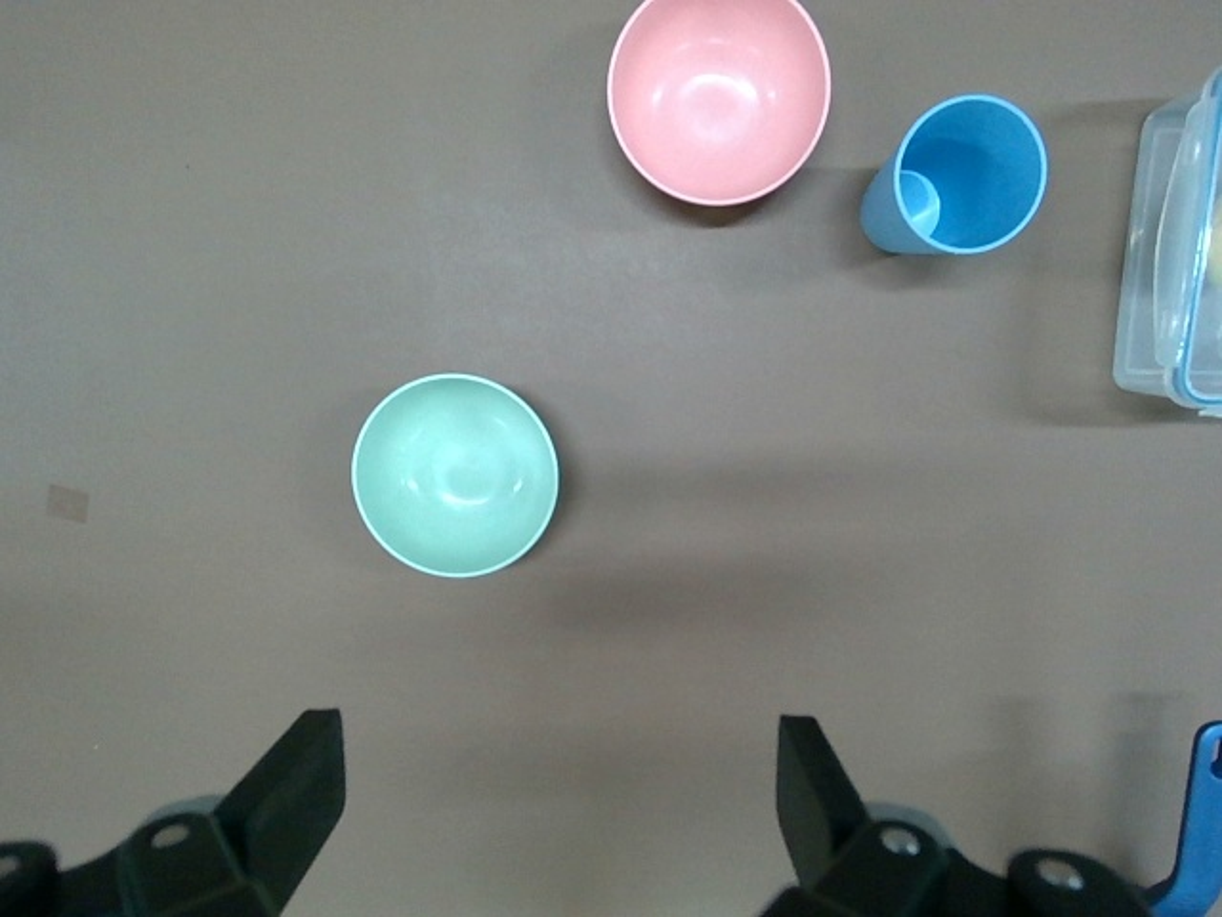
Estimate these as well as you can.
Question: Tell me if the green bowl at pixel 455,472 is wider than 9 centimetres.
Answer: Yes

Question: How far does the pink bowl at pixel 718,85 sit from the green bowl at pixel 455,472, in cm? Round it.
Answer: Estimated: 32 centimetres.

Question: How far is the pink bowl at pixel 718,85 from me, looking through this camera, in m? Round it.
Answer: 0.48 metres.

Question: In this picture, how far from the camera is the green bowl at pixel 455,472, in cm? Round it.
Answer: Close to 53 centimetres.

